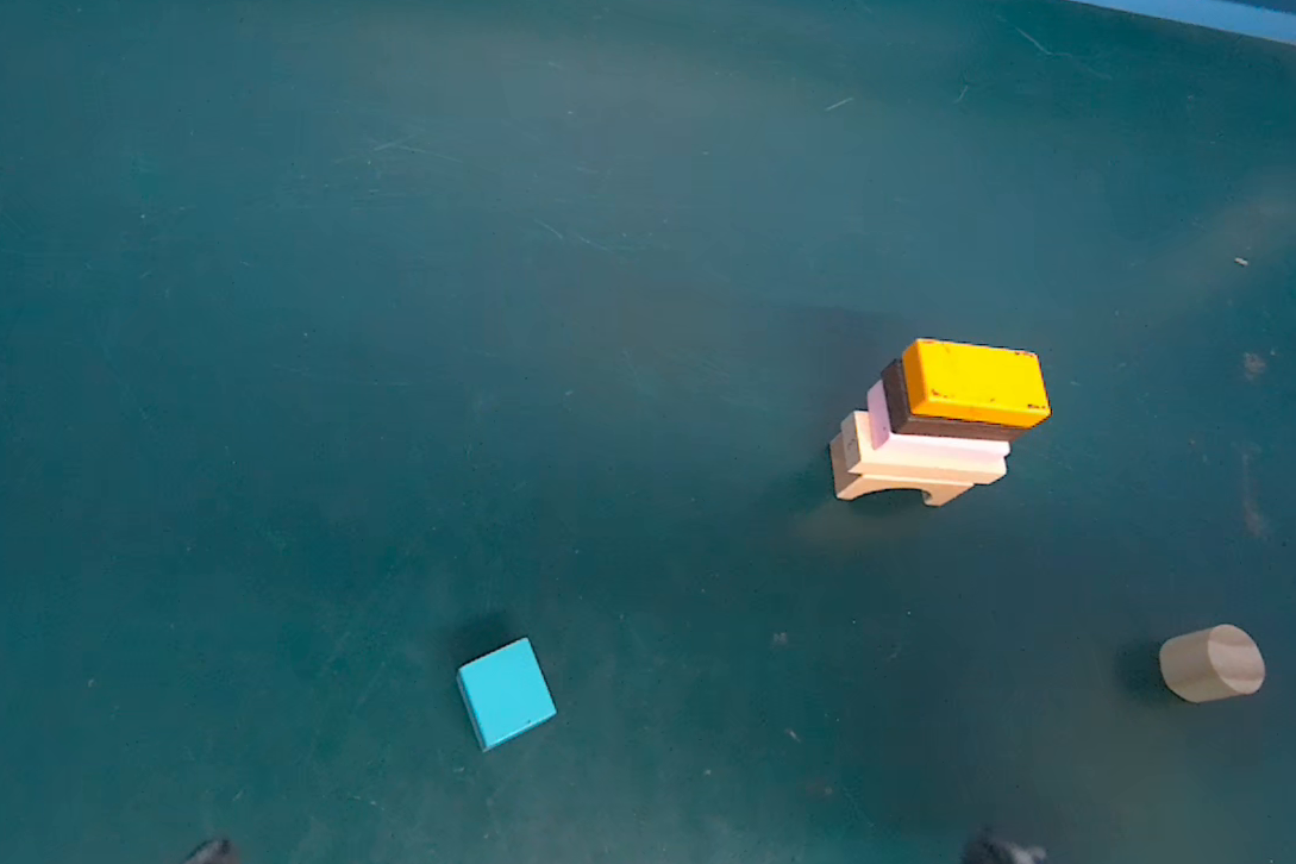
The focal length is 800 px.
In a horizontally flipped copy of this image, which side of the tan short cylinder near column 1212, row 659 would the tan arch near column 915, row 476 be on, right or left?
Right.
Scanning the photo from top to bottom, do you reach the teal cube near column 504, row 694 before the tan arch near column 915, row 476?
No.
Which direction should the tan short cylinder near column 1212, row 659 be nudged, right or left, to bring it sideways toward the orange brick near column 974, row 379 in the picture?
Left.
Which way should I push the teal cube near column 504, row 694 to get it farther from the orange brick near column 974, row 379: left or right, from the camera's view?
Left.
If a robot asked for the leftmost of the teal cube near column 504, row 694 and the tan arch near column 915, row 476 picked the teal cube near column 504, row 694, did it make a mistake?
No.
